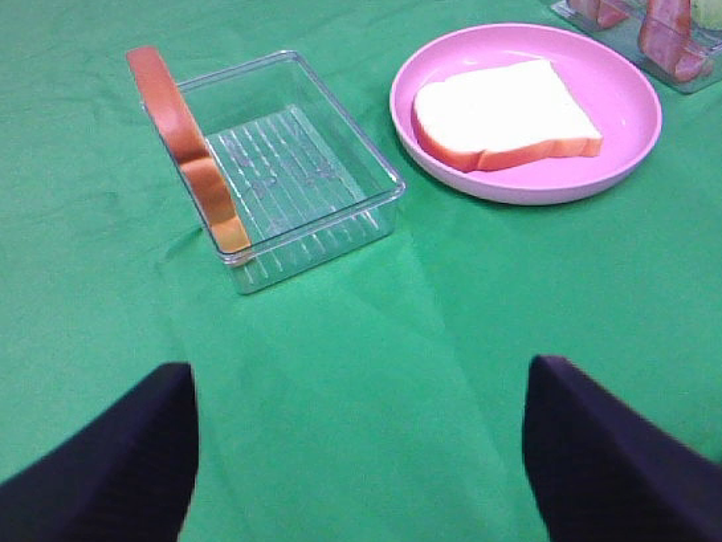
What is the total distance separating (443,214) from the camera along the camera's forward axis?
48.4 centimetres

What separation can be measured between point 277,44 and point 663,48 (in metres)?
0.35

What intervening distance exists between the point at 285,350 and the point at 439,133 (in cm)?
21.0

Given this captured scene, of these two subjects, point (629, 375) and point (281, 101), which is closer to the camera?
point (629, 375)

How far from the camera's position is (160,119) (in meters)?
0.36

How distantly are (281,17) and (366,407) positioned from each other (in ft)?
1.45

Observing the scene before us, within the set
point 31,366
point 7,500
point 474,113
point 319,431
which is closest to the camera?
point 7,500

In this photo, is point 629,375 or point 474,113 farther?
point 474,113

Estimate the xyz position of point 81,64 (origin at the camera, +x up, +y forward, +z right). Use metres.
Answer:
(0.198, 0.619, -0.268)

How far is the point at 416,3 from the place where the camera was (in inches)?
26.37

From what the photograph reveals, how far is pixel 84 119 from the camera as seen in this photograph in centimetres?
56.6

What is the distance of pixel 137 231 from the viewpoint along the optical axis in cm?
48.3

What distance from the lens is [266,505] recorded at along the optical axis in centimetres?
35.9

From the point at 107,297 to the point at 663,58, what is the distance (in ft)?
1.61

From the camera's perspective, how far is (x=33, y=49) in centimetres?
63.7

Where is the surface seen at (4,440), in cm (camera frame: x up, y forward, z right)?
(-9.7, 38.6, -20.5)

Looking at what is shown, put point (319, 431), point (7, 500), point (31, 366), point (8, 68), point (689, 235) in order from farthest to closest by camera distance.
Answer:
point (8, 68) > point (689, 235) > point (31, 366) > point (319, 431) > point (7, 500)

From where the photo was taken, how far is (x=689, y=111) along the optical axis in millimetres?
547

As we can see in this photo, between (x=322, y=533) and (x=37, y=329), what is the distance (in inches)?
9.07

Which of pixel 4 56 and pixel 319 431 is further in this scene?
pixel 4 56

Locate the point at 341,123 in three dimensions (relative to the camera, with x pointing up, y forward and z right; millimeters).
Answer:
(113, 495, -15)

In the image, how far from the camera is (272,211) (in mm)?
490

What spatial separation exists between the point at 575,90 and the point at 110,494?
1.803 ft
